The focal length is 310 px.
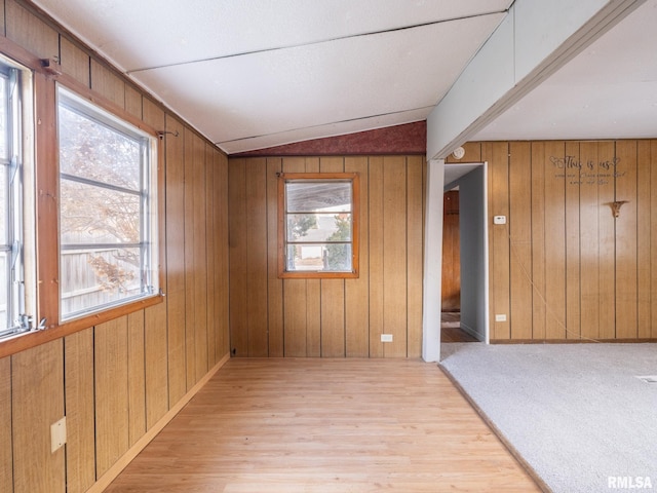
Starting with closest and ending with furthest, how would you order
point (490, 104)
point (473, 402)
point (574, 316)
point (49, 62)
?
point (49, 62)
point (490, 104)
point (473, 402)
point (574, 316)

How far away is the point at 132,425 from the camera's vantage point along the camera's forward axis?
1.90 metres

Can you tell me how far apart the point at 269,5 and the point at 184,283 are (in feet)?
6.64

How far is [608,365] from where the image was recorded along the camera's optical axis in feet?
10.2

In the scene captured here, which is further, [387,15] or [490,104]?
[490,104]

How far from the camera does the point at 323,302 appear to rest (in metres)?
3.51

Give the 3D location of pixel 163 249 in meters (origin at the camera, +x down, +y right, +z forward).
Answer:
(0.02, -1.20, 2.23)

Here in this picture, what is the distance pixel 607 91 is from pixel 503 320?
2566 millimetres

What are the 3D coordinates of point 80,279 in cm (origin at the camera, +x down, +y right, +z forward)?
(17, -128, 158)

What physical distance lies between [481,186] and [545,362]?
213 cm

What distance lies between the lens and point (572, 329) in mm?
3799

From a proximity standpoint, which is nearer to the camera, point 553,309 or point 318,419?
point 318,419

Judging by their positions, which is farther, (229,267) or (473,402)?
(229,267)

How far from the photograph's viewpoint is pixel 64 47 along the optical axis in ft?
4.73

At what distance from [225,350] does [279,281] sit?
98 centimetres

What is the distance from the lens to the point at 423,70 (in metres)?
2.28

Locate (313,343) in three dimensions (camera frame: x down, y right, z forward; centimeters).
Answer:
(111, -17, 352)

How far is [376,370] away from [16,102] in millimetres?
3202

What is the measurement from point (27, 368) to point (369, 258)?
2.84m

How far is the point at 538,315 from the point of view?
12.5ft

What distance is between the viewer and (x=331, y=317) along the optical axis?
3.52 m

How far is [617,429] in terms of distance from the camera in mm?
2064

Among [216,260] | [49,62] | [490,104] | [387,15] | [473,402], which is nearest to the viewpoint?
[49,62]
